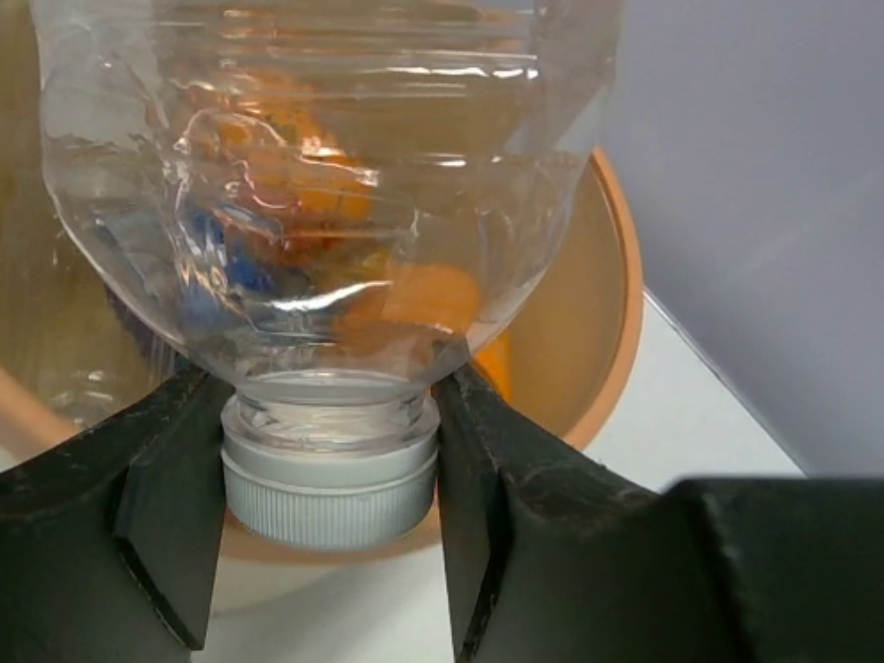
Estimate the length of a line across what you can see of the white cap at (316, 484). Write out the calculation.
Actual size ≈ 3.5 cm
Edge pixels: (228, 497), (434, 468)
Apparent size = √((434 - 228)² + (497 - 468)²) = 208 px
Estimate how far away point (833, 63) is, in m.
0.496
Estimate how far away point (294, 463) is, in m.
0.106
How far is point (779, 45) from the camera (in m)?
0.517
